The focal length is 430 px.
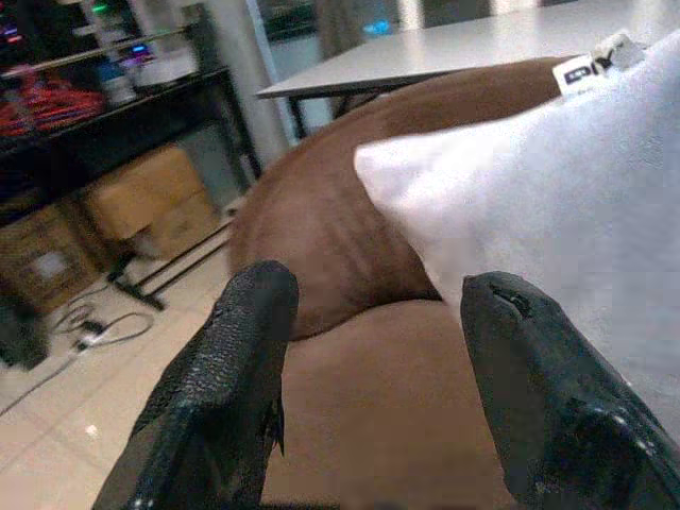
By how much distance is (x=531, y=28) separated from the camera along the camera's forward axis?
98.0 cm

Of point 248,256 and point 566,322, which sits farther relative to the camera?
point 248,256

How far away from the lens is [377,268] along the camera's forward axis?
0.793 meters

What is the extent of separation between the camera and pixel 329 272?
77.3cm

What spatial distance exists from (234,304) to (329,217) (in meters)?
0.685

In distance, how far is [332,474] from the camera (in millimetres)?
537

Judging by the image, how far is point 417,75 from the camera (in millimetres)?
850

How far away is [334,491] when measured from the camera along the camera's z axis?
52.1 cm

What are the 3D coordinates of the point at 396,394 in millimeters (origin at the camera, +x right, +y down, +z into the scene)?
(74, 199, 614)

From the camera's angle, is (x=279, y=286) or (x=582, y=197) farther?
(x=582, y=197)

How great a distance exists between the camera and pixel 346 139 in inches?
30.18

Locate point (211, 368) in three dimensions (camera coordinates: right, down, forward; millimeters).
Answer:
(-19, 17, 63)

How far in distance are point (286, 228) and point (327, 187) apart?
0.102 meters

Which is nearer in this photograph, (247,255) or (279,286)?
(279,286)

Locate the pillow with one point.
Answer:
(574, 201)

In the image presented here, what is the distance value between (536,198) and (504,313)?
0.536 feet

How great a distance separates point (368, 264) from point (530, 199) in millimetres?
567

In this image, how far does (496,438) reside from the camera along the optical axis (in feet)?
0.264
